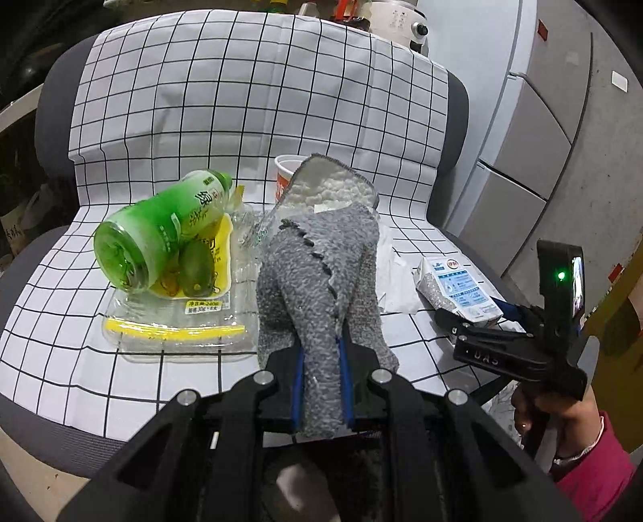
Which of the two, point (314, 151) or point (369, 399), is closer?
point (369, 399)

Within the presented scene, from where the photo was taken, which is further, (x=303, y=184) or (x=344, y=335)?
(x=303, y=184)

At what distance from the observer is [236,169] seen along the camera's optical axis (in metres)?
0.349

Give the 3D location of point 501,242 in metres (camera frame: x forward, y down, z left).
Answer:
(0.679, -0.097, -0.617)

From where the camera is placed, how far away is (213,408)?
0.215ft

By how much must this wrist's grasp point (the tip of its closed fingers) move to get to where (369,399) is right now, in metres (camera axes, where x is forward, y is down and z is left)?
(-0.061, 0.006, -0.016)

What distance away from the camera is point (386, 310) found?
0.250 m

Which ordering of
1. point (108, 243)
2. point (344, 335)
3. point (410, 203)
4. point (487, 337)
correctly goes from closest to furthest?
point (344, 335) → point (108, 243) → point (487, 337) → point (410, 203)

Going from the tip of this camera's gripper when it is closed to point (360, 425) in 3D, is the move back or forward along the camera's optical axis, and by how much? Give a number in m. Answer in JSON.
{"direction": "back", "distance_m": 0.068}

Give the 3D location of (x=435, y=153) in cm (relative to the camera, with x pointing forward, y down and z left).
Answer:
(41.2, -23.0, -22.5)

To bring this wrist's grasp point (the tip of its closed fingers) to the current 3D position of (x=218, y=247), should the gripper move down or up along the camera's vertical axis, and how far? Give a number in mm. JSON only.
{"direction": "up", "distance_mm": 59}

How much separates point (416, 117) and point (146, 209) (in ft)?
1.478

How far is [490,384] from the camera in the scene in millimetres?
195

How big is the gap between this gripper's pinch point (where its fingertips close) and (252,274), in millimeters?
129

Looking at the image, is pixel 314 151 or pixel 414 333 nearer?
pixel 414 333

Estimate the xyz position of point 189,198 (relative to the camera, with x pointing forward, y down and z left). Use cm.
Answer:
(20.2, -6.8, 12.4)

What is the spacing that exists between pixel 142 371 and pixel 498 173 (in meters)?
0.735

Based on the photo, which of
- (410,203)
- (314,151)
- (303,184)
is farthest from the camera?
(410,203)

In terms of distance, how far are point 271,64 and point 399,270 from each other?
0.353 meters

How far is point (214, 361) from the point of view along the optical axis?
0.161 m

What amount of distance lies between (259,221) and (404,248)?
0.731 feet

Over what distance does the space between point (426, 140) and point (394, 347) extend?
39.2cm

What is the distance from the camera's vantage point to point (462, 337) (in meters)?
0.162

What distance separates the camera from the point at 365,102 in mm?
342

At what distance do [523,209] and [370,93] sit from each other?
0.639 metres

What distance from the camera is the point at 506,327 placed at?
0.261 meters

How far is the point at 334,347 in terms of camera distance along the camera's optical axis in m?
0.094
